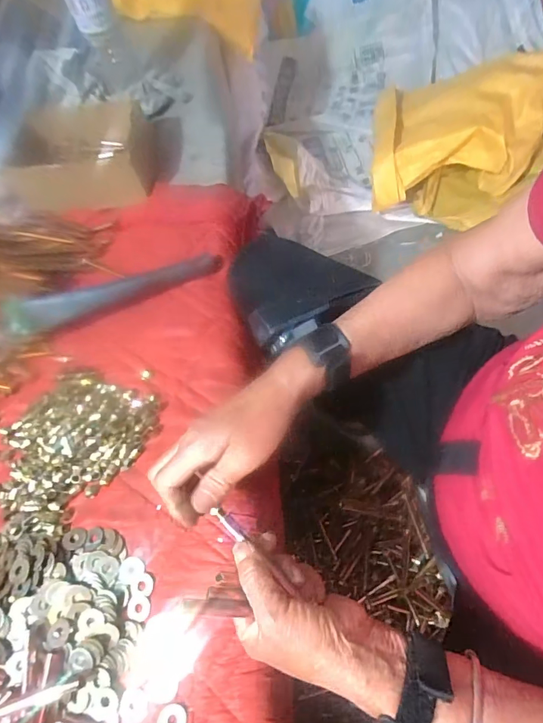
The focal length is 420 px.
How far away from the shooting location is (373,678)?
242 mm

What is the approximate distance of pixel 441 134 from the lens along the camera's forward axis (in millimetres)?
1007

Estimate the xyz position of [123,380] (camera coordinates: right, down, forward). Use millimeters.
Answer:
(-167, 27, 496)

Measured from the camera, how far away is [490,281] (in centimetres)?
33.3

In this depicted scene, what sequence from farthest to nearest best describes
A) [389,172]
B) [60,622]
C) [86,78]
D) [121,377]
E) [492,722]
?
[389,172], [86,78], [121,377], [60,622], [492,722]

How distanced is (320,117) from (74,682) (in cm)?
144.6

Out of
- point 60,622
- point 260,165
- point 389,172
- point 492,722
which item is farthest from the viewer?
point 260,165

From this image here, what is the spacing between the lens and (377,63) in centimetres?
130.8

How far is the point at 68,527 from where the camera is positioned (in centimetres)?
41.9

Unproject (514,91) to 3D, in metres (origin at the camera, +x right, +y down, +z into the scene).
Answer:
(0.552, -0.600, 0.963)

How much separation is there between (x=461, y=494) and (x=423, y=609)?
0.362 meters

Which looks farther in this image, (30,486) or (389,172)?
(389,172)

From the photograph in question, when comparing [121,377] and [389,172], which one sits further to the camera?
[389,172]

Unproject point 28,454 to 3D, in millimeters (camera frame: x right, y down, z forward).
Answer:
(-253, 103, 455)

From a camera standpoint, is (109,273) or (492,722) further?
(109,273)

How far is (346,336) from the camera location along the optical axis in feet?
1.137

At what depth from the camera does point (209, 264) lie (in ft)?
1.797

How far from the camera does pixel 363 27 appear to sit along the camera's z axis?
1.338 meters

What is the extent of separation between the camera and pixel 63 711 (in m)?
0.337

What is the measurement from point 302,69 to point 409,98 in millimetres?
455

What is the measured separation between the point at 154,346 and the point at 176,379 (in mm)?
56

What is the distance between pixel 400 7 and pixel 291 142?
0.452 metres

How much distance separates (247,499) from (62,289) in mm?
383
